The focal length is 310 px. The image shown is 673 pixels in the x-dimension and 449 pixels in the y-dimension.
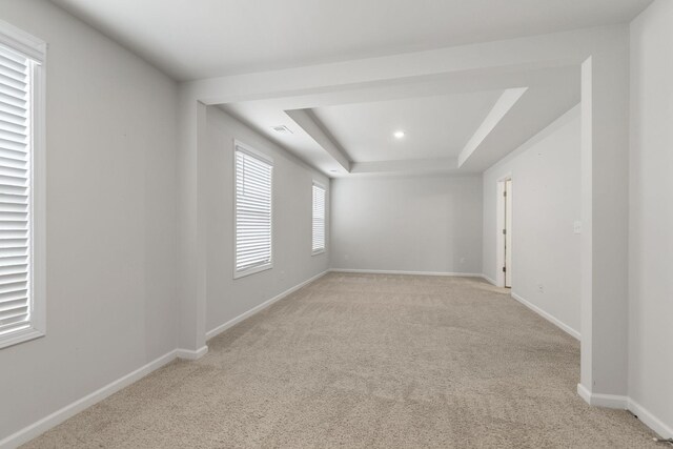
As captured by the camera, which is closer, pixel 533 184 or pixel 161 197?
pixel 161 197

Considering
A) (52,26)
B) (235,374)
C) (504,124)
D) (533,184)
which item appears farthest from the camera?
(533,184)

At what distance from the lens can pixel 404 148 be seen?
6.07 meters

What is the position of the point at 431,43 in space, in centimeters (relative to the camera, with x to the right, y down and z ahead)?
(72, -138, 233)

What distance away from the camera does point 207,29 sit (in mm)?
2188

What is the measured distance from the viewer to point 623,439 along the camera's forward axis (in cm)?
179

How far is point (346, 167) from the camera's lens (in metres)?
6.92

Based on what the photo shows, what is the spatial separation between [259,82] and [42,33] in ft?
4.64

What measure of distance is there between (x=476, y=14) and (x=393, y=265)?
6588 mm

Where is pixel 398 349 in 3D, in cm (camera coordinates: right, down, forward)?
(62, 127, 312)

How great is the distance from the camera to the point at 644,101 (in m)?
1.97

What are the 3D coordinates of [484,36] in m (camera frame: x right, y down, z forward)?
(1.08, -1.38, 2.24)

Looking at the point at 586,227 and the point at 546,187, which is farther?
the point at 546,187

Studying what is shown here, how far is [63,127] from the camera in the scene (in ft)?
6.39

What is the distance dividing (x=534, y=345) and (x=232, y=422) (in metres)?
3.01

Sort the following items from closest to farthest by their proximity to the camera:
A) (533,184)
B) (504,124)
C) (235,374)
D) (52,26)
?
(52,26) < (235,374) < (504,124) < (533,184)

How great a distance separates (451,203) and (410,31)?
6081mm

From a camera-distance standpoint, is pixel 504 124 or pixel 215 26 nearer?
pixel 215 26

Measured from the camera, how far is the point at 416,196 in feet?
26.0

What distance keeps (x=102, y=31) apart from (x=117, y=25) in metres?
0.15

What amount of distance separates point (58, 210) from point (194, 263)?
44.6 inches

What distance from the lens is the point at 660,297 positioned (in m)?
1.84

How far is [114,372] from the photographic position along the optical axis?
7.53 feet
